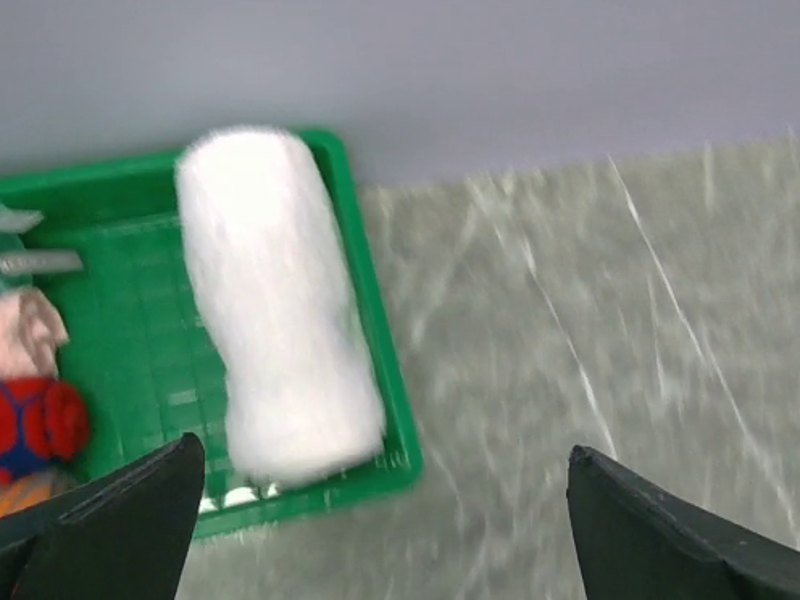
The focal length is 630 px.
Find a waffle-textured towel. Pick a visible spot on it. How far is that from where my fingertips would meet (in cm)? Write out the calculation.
Where the fingertips would meet: pixel (383, 456), depth: about 14.9 cm
Waffle-textured towel: pixel (266, 265), depth: about 37.3 cm
Ahead = object depth - fingertip depth = 37.3 - 14.9 = 22.4 cm
Right of the fingertips: about -7.8 cm
Down from the fingertips: about -8.6 cm
Distance = sqrt(ahead^2 + right^2 + down^2) = sqrt(22.4^2 + (-7.8)^2 + (-8.6)^2) = 25.2 cm
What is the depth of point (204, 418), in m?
0.436
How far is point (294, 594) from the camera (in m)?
0.421
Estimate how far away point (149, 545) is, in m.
0.119
